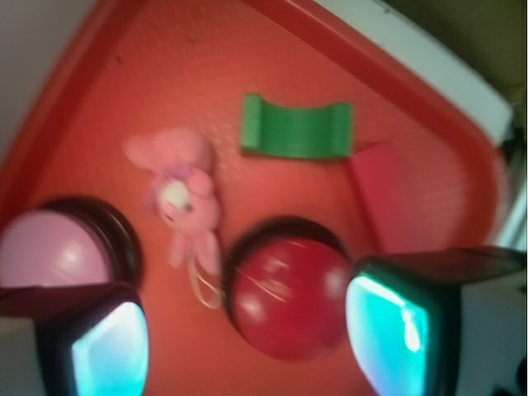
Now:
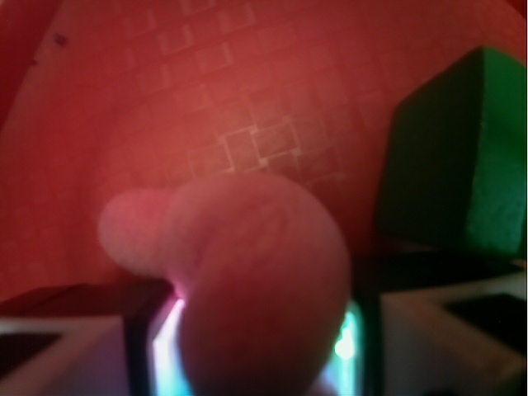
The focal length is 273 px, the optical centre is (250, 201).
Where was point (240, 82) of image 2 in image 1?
[193, 87]
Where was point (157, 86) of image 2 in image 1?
[160, 85]
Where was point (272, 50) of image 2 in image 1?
[207, 75]
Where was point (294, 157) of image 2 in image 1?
[212, 117]
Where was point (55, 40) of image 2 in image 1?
[116, 59]
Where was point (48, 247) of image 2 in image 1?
[107, 147]
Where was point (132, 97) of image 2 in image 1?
[149, 88]
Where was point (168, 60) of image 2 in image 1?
[165, 75]
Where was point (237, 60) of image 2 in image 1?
[193, 78]
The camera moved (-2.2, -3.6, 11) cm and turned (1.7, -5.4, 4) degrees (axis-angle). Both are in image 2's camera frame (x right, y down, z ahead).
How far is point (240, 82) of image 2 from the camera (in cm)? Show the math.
Match in image 1: (193, 87)
Lens distortion: small
With the camera's turn undone = (193, 87) rotated by (-1.7, 5.4, -4) degrees = (213, 101)
Disparity in x = 213 - 240 = -27 px
Pixels from centre = 213 - 250 = -37 px
Depth = (focal length × move right - pixels from centre × move ahead) / disparity = (273 × (-2.2) - (-37) × 11) / (-27) = (-600.6 - (-407)) / (-27) = -193.6 / (-27) = 7.2 cm
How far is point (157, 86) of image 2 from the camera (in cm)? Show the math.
Match in image 1: (160, 85)
Lens distortion: small
With the camera's turn undone = (160, 85) rotated by (-1.7, 5.4, -4) degrees = (181, 103)
Disparity in x = 181 - 157 = 24 px
Pixels from centre = 181 - 250 = -69 px
Depth = (focal length × move right - pixels from centre × move ahead) / disparity = (273 × (-2.2) - (-69) × 11) / 24 = (-600.6 - (-759)) / 24 = 158.4 / 24 = 6.6 cm
